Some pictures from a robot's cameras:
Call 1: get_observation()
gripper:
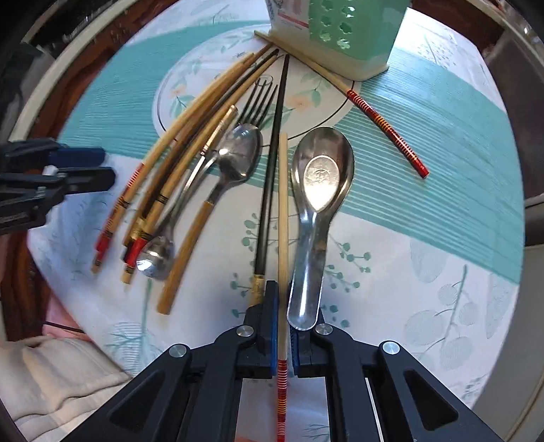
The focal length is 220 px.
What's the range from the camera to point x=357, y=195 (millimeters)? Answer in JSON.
{"estimate_mm": 205}

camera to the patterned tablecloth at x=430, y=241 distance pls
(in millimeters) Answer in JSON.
{"estimate_mm": 185}

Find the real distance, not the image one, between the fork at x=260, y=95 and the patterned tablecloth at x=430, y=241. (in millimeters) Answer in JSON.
{"estimate_mm": 263}

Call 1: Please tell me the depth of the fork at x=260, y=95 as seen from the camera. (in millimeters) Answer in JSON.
{"estimate_mm": 246}

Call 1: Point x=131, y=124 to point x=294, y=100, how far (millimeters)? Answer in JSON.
{"estimate_mm": 257}

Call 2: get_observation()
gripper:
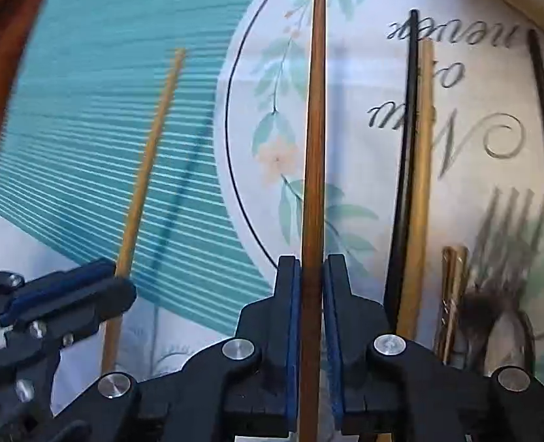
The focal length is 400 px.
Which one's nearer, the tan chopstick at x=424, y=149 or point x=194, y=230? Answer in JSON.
{"estimate": "tan chopstick at x=424, y=149"}

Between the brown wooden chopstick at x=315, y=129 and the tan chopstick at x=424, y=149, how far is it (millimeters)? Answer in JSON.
{"estimate_mm": 38}

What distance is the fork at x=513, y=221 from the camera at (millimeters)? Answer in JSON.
{"estimate_mm": 114}

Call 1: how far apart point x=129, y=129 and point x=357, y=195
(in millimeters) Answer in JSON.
{"estimate_mm": 341}

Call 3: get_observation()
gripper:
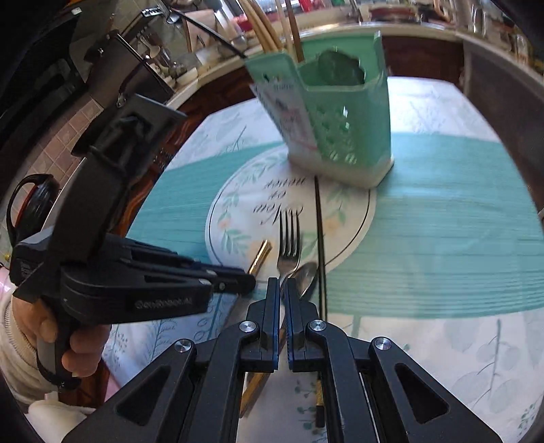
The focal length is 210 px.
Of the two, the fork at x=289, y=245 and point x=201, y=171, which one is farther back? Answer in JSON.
{"estimate": "point x=201, y=171"}

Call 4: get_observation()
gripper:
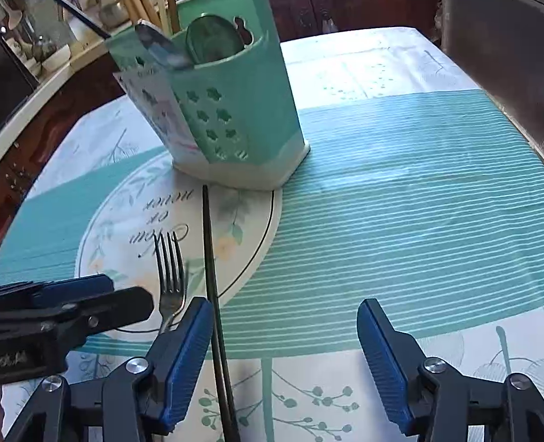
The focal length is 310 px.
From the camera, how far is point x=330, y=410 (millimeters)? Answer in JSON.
{"estimate_mm": 95}

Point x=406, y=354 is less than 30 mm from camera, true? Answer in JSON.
{"estimate": false}

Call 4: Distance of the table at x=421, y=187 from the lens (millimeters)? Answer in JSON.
{"estimate_mm": 149}

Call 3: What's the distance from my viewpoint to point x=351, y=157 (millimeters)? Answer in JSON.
{"estimate_mm": 179}

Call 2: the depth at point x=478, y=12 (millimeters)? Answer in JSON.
{"estimate_mm": 120}

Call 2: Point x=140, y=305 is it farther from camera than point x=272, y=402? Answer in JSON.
{"estimate": true}

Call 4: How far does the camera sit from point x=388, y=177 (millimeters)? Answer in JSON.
{"estimate_mm": 160}

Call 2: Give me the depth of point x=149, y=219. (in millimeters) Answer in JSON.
{"estimate_mm": 183}

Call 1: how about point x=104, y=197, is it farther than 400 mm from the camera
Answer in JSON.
{"estimate": false}

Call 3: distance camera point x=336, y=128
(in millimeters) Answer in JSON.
{"estimate_mm": 161}

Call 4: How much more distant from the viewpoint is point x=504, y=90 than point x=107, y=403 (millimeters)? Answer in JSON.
{"estimate_mm": 493}

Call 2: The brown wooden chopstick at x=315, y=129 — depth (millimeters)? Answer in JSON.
{"estimate_mm": 131}

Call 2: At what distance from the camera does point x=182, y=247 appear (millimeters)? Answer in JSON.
{"estimate_mm": 173}

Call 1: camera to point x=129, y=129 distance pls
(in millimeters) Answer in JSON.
{"estimate_mm": 273}

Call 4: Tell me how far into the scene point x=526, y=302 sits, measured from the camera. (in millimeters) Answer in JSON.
{"estimate_mm": 94}

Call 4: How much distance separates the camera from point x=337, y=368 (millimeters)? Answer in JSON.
{"estimate_mm": 105}

